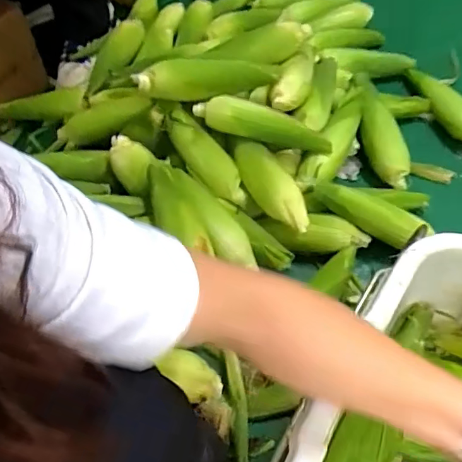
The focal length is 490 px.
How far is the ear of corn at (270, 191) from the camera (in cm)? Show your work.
Opposite edges: (233, 140), (306, 231)
True span ≈ 18.6 cm
Apparent span = √((306 - 233)² + (231 - 140)²) = 117 px
Depth = focal length · true span / apparent span = 490 · 18.6 / 117 = 77.9 cm
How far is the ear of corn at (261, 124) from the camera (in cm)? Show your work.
Opposite edges: (193, 105), (329, 141)
True span ≈ 23.9 cm
Apparent span = √((329 - 193)² + (141 - 105)²) = 141 px
Depth = focal length · true span / apparent span = 490 · 23.9 / 141 = 83.1 cm
